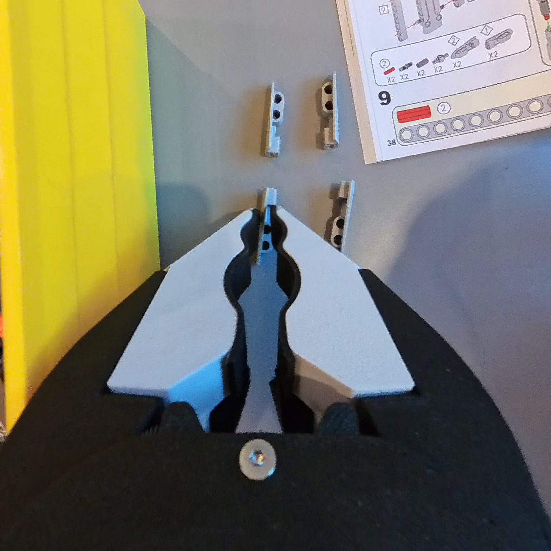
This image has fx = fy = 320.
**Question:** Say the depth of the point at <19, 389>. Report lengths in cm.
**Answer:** Looks like 6.9 centimetres.

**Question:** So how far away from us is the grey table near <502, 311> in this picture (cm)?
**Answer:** 15.8 centimetres from the camera.

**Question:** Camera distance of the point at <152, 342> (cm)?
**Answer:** The depth is 7.6 centimetres.

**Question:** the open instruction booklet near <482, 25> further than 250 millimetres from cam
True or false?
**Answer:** false

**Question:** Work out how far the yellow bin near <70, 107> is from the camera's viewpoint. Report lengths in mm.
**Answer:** That's 88 millimetres.

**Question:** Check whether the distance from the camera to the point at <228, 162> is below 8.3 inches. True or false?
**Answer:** true

